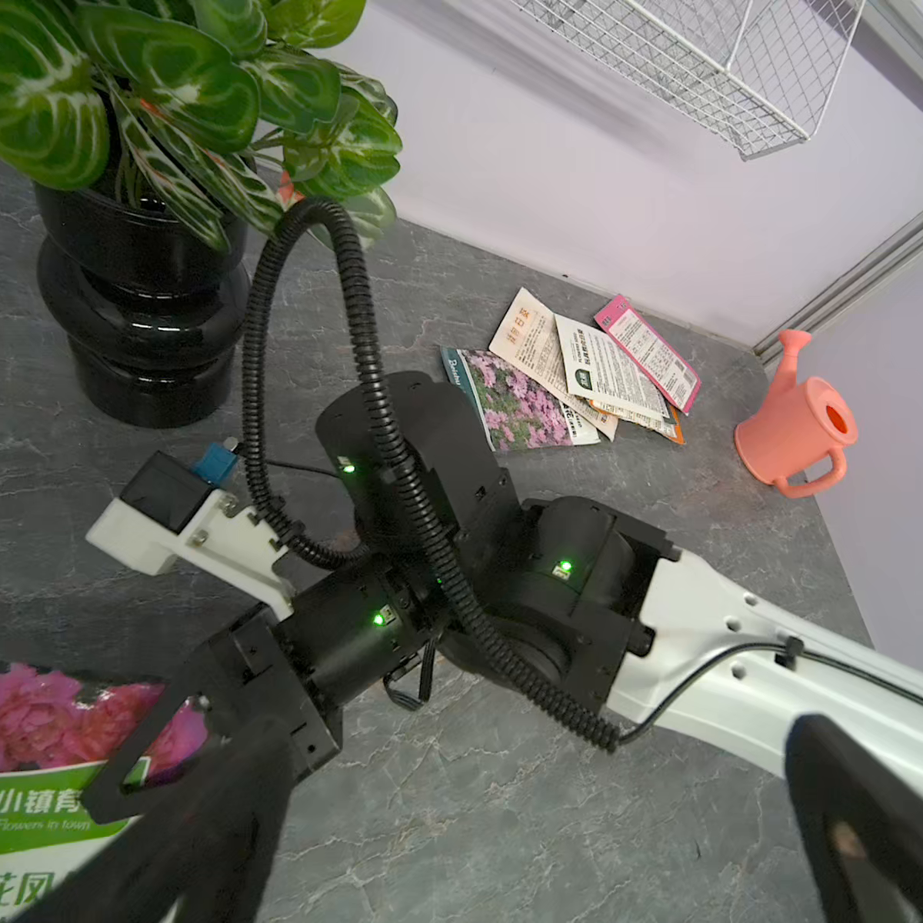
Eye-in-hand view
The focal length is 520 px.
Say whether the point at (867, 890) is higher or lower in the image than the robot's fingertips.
The point at (867, 890) is lower in the image.
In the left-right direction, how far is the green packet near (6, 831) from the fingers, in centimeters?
Probably 24.7 centimeters left.
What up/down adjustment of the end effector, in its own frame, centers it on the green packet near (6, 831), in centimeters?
Move the gripper 17.2 centimeters down.
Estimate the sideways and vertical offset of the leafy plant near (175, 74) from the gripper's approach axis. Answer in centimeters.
It's 12.2 centimeters left and 11.7 centimeters up in the gripper's frame.
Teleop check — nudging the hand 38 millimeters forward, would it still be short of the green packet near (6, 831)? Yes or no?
yes
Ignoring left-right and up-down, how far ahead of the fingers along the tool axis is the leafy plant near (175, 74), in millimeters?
Around 154 millimeters to go.
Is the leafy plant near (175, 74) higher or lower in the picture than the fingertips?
In the picture, the leafy plant near (175, 74) appears higher than the fingertips.
